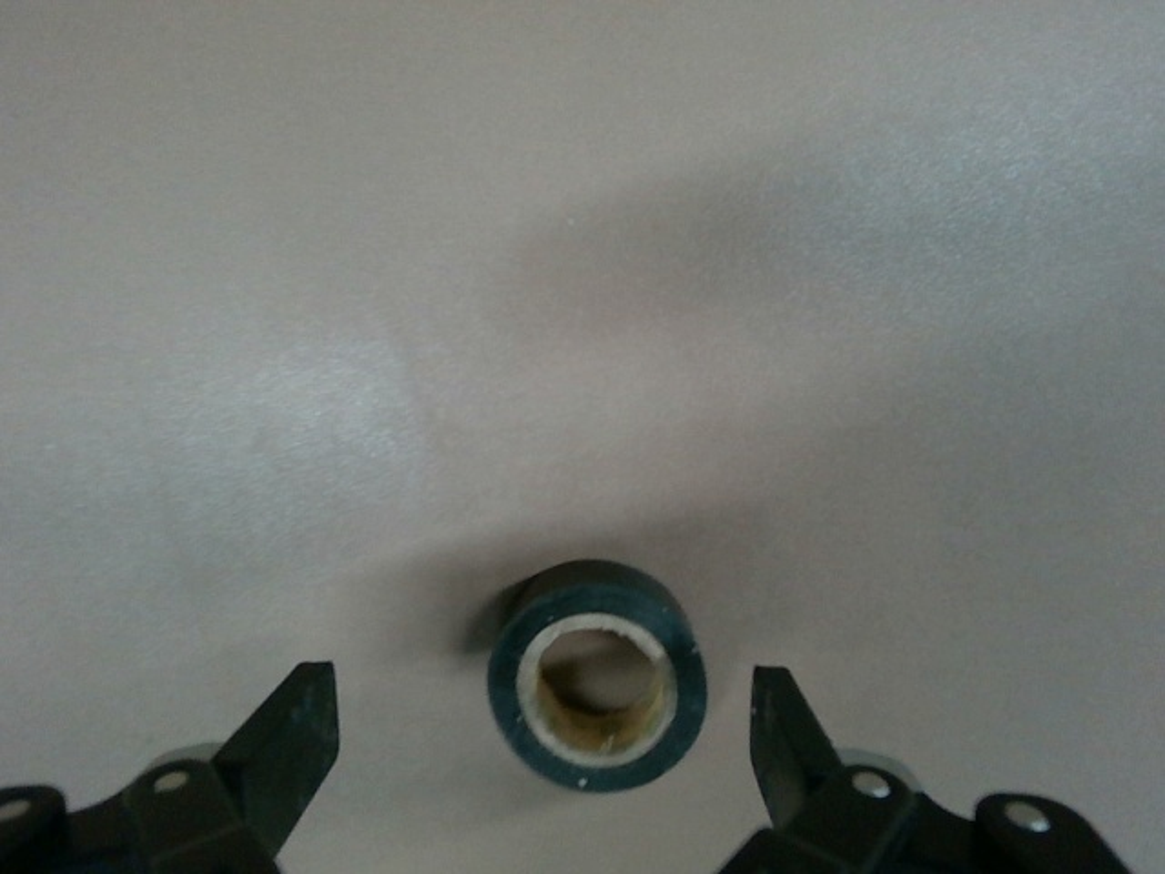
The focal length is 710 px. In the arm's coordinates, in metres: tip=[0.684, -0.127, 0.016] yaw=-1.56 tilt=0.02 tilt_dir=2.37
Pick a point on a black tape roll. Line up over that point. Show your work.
Black tape roll: at (597, 676)
Spot straight below the gripper: (543, 711)
Offset right in the picture ≈ 0.013 m
Offset up in the picture ≈ 0.003 m
Picture right, in the arm's axes = (cos(yaw), sin(yaw)) = (cos(-1.56), sin(-1.56)) = (0.011, -1.000)
Picture up, in the arm's axes = (-sin(yaw), cos(yaw)) = (1.000, 0.011)
Move = offset right × picture right + offset up × picture up = 0.013 × (0.011, -1.000) + 0.003 × (1.000, 0.011) = (0.003, -0.013) m
New position = tip + move = (0.684, -0.127) + (0.003, -0.013) = (0.687, -0.140) m
Length of the move = √(0.003² + (-0.013)²) = 0.013 m
Lined up to begin with (within 0.02 m)? 0.013 < 0.02, so yes
